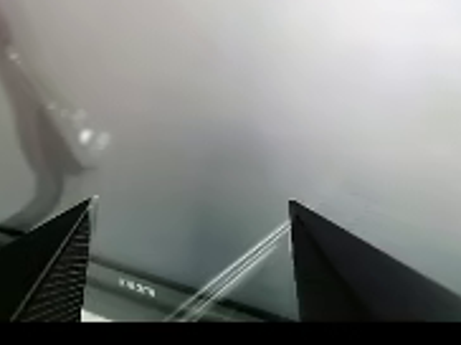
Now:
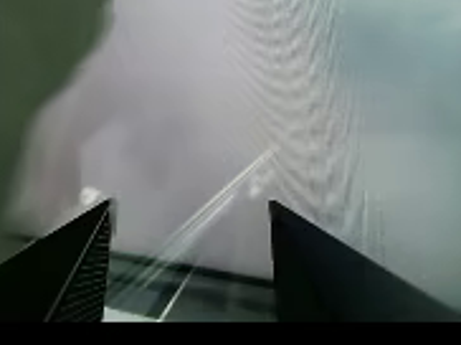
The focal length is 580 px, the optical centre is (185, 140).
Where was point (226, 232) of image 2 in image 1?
hidden
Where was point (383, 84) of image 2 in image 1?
out of view
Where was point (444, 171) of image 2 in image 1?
out of view
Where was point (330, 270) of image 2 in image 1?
on the gripper
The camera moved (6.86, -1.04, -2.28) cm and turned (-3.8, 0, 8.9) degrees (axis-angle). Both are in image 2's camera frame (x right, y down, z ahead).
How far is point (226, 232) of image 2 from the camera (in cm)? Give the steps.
Same point in image 1: hidden, so can't triangulate
Depth by eye ≈ 33.4 cm
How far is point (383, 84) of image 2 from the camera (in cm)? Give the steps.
Same point in image 1: out of view, so can't triangulate
Depth by eye ≈ 26.8 cm
